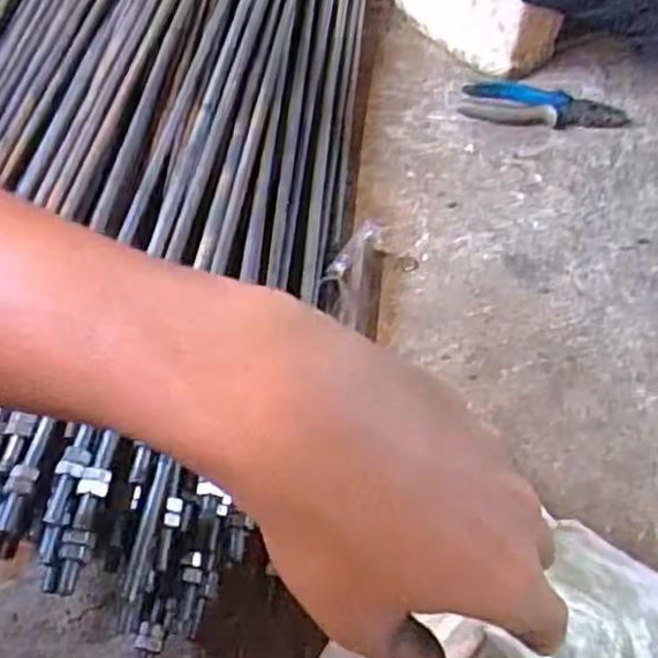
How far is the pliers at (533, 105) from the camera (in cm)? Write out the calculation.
Edge pixels: (463, 97), (628, 116)
True size across the line of sight: about 18.3 cm
Size in the image = sqrt((628 - 463)^2 + (116 - 97)^2) = 166 px
Focal length: about 760 px
Distance = focal length * true size / size in the image = 760 * 18.3 / 166 = 83.8 cm
